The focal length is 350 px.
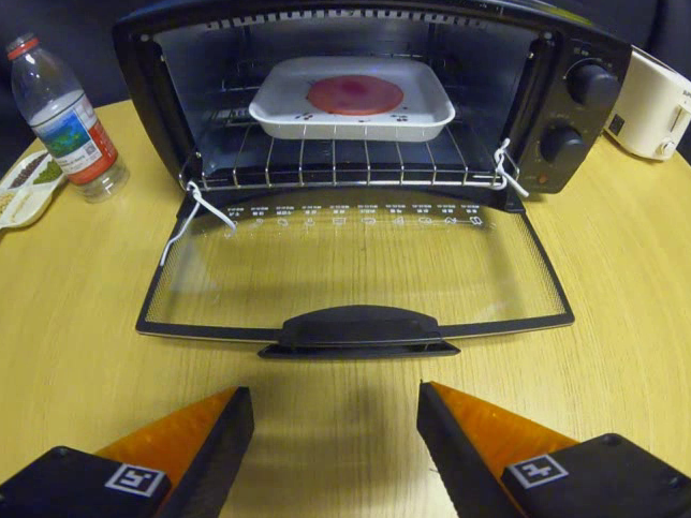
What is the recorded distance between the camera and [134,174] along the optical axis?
1.023 ft

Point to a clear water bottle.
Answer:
[65, 121]

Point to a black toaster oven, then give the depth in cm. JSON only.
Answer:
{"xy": [583, 105], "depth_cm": 17.4}

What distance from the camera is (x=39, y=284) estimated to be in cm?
23.2

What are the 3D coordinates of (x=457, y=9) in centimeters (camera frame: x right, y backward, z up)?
(6.0, -13.1, 14.9)

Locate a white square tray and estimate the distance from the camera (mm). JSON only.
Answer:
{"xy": [282, 105], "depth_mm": 235}

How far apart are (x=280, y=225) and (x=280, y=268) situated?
4.3 centimetres

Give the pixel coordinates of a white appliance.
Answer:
(652, 116)

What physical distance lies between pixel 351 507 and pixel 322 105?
0.302m

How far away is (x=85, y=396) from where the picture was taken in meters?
0.178

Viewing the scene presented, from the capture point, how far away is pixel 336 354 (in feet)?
0.654

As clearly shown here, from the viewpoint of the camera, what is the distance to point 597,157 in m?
0.327

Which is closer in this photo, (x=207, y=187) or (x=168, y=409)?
(x=168, y=409)

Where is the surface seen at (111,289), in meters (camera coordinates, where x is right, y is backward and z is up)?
(-0.184, -0.232, -0.028)

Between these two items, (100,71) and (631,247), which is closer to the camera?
(631,247)

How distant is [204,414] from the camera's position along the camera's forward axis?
0.379ft

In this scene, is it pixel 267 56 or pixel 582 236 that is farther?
pixel 267 56

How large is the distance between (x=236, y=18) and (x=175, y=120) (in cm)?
9.0

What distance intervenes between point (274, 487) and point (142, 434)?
0.104 m

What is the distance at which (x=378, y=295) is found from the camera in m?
0.226

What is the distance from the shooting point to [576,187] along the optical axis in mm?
293
